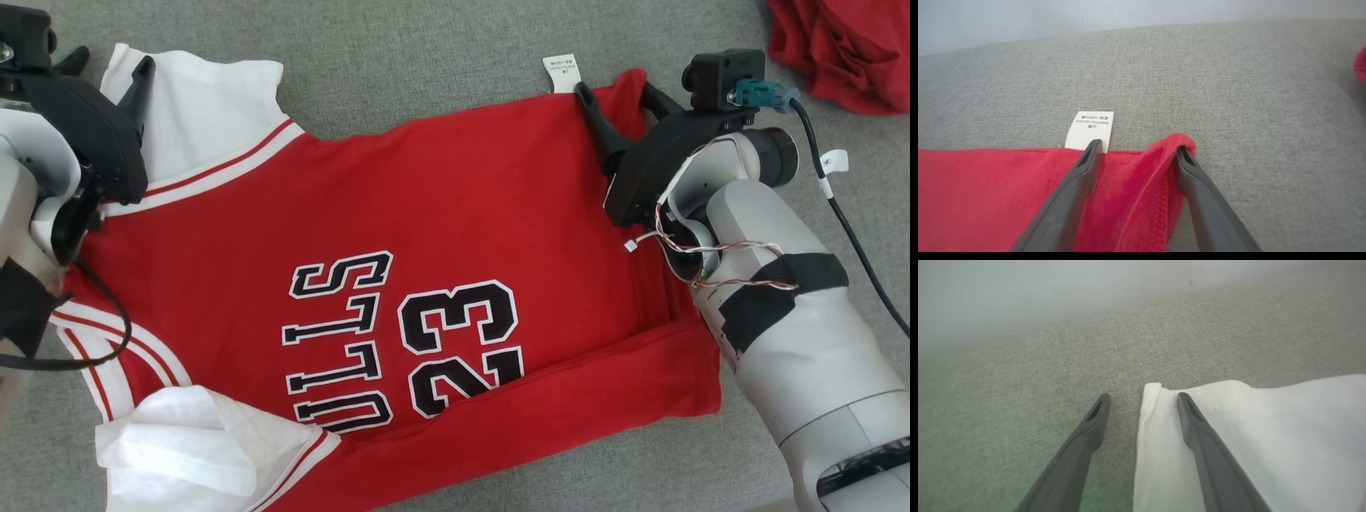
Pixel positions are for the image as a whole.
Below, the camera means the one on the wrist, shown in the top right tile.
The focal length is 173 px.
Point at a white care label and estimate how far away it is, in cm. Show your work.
Pixel: (1090, 130)
Edge pixels: (1069, 127), (1111, 132)
Size in the image = √((1111 - 1069)² + (132 - 127)²) = 42 px
Physical size ≈ 3.0 cm
Distance from the camera = focal length · physical size / size in the image = 173 · 3.0 / 42 = 12.4 cm
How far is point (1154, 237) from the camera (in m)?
0.079
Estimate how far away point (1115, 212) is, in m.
0.086
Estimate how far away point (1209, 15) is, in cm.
31.6
